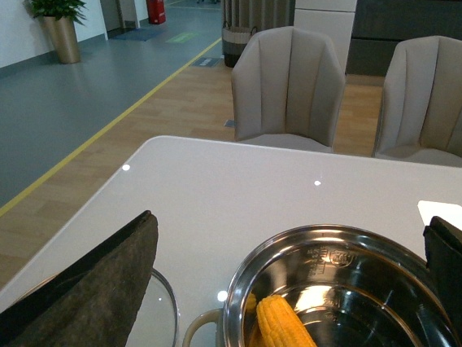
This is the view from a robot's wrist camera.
[request] The lid located at (167, 314) right of the gripper? Write 1 for yes and 0 for no.
[reply] 0
[request] Tell me how much farther the gripper must advance to line up with the lid located at (167, 314). Use cm. Digits only.
[reply] 19.9
[request] In the wrist-mounted camera's picture, how far above or below the tool's aim does the lid located at (167, 314) appear, in cm? Digits only. Use signs: + is down.
[reply] 34.4
